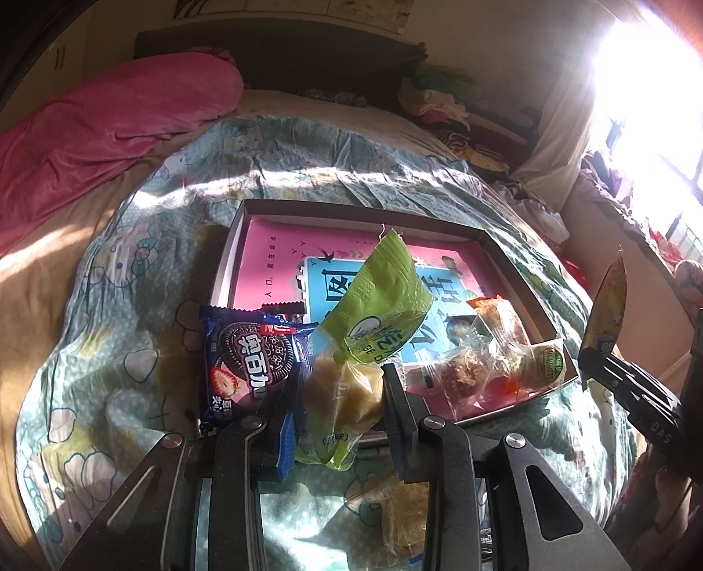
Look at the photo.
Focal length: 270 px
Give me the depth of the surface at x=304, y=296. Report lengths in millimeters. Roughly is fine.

217

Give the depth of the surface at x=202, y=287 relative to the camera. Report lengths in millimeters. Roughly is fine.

193

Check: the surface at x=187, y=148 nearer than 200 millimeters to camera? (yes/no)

no

